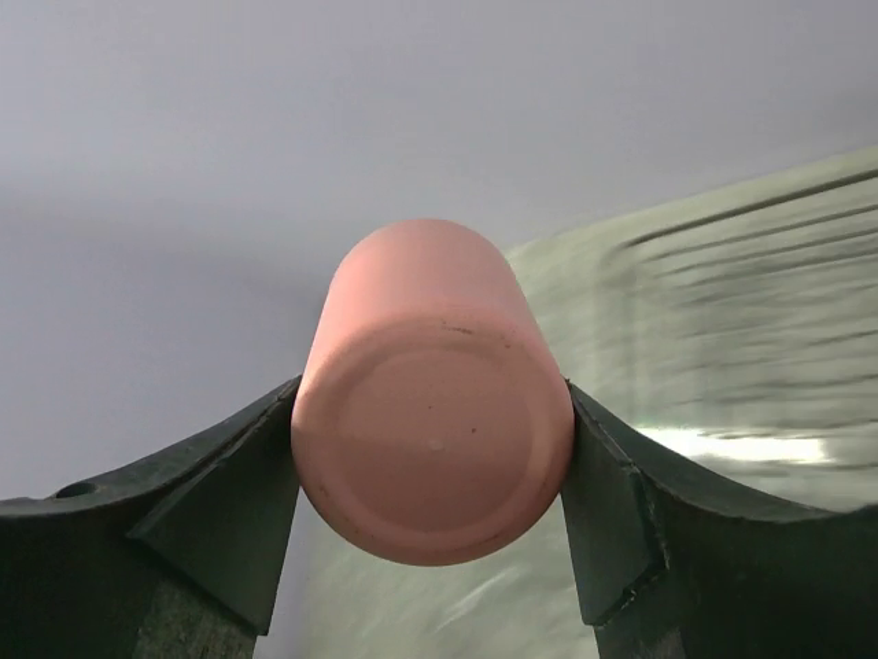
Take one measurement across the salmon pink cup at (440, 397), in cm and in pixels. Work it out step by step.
Actual span: about 5.7 cm
Endpoints: (309, 358), (572, 436)
Span in the image = sqrt((572 - 309)^2 + (436 - 358)^2) = 274 px
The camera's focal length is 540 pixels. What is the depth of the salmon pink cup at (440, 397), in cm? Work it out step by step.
Distance = focal length * actual span / span in the image = 540 * 5.7 / 274 = 11.2 cm
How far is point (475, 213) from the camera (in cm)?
66.6
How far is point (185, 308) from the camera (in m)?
0.84
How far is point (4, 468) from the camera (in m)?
0.68
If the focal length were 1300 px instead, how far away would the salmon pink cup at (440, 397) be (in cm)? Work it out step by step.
Distance = focal length * actual span / span in the image = 1300 * 5.7 / 274 = 27.0 cm
